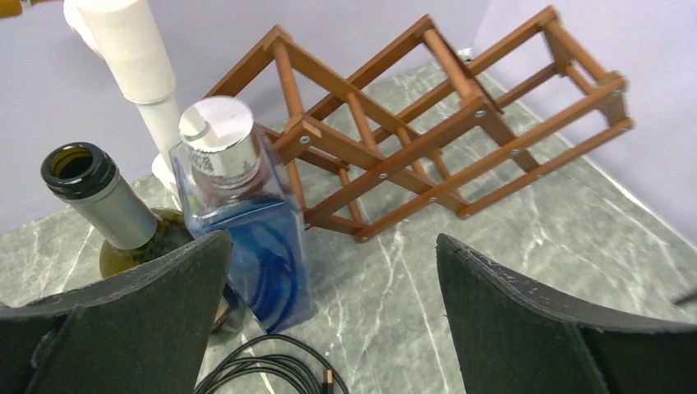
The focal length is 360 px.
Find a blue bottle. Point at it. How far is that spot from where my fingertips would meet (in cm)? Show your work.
Where the fingertips would meet: at (333, 241), depth: about 14.9 cm
Blue bottle: at (238, 199), depth: about 20.8 cm
Forward = object depth - fingertip depth = 20.8 - 14.9 = 5.9 cm
Right of the fingertips: about -5.8 cm
Down from the fingertips: about -1.8 cm
Total distance = sqrt(forward^2 + right^2 + down^2) = sqrt(5.9^2 + (-5.8)^2 + (-1.8)^2) = 8.5 cm
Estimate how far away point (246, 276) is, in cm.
26.5
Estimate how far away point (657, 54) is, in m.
0.495
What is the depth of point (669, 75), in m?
0.495
